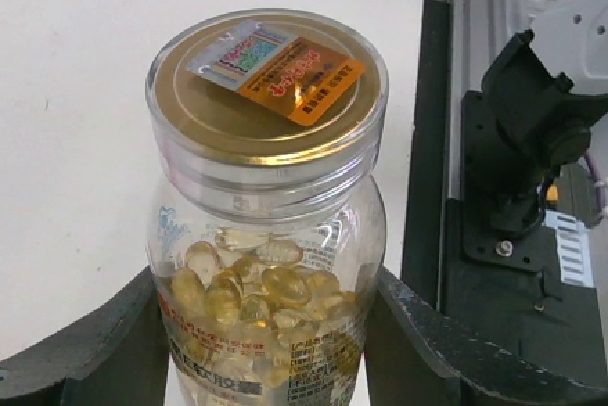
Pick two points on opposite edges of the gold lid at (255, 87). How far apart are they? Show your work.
Actual size ≈ 3.9 cm
Opposite edges: (147, 87), (385, 87)
Apparent size = 385 - 147 = 238 px
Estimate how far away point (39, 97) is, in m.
0.511
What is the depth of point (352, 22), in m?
0.609
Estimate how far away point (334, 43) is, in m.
0.094
